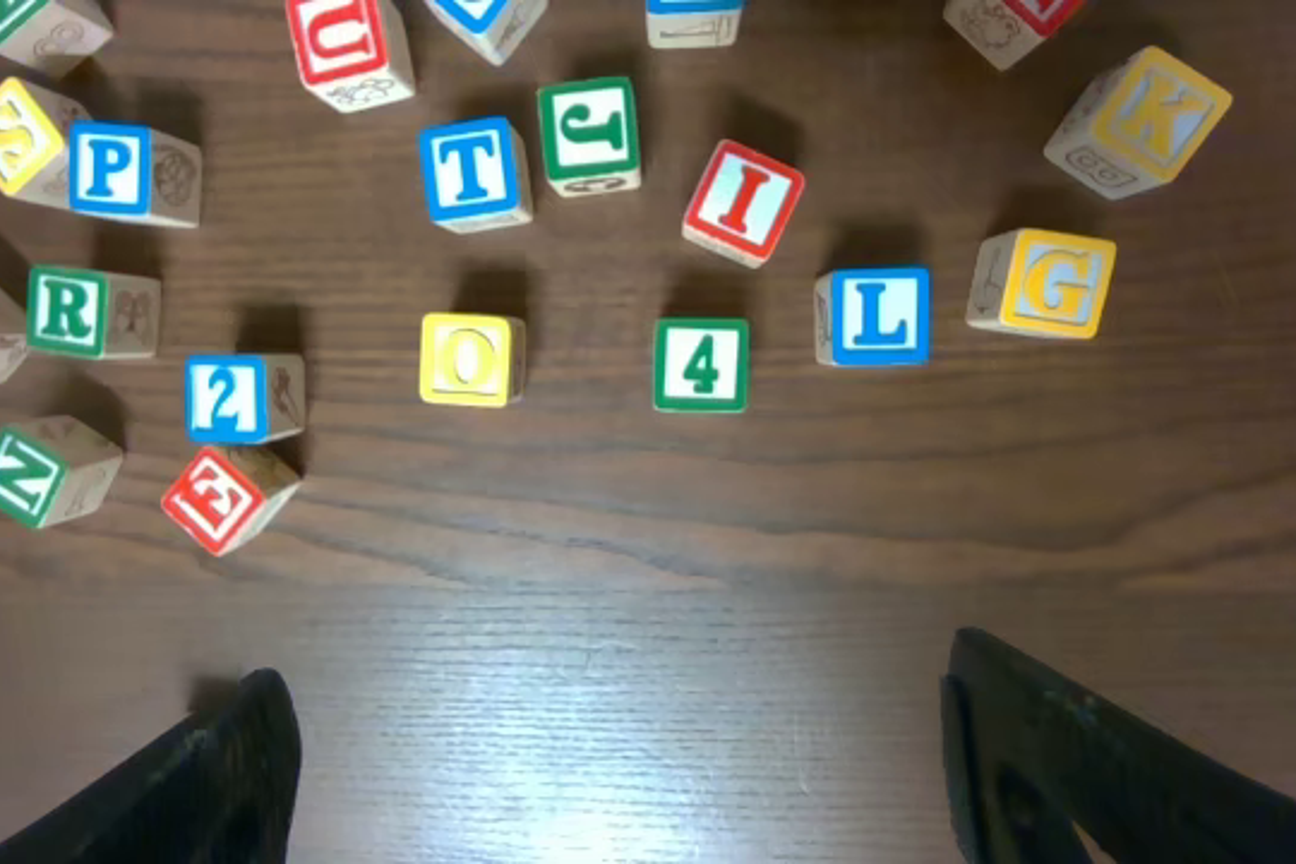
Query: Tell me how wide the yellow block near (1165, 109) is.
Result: About 1.2 in
